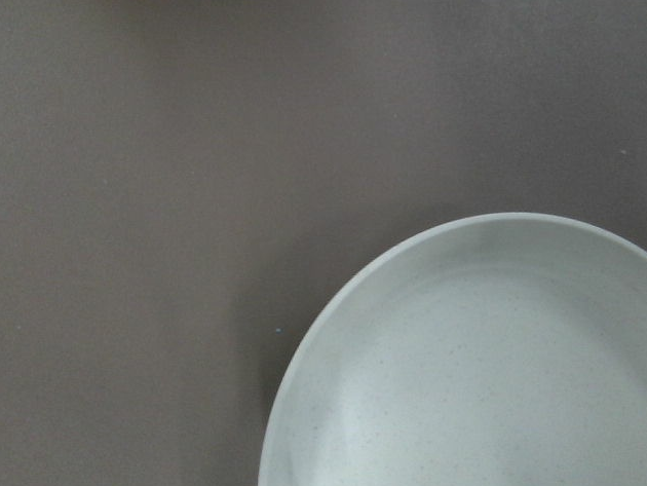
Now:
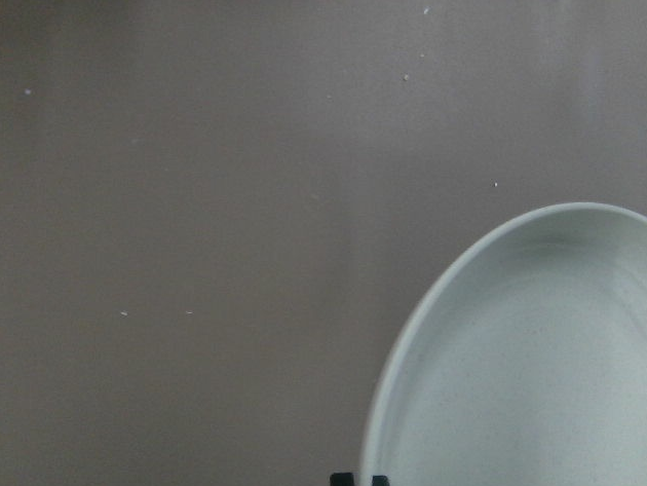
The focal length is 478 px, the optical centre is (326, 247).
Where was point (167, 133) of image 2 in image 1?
out of view
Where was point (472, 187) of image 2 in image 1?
out of view
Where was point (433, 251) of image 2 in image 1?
out of view
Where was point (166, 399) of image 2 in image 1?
out of view
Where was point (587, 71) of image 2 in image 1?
out of view
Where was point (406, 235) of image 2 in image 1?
out of view
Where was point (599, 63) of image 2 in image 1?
out of view
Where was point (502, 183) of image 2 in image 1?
out of view
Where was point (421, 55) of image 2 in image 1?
out of view
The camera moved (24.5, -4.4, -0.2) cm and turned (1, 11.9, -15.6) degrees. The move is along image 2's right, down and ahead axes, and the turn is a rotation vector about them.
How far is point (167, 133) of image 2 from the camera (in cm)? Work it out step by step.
Match in image 1: out of view, so can't triangulate
Estimated depth ≈ 28.6 cm
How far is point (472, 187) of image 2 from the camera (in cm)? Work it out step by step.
Match in image 1: out of view, so can't triangulate
Estimated depth ≈ 37.2 cm
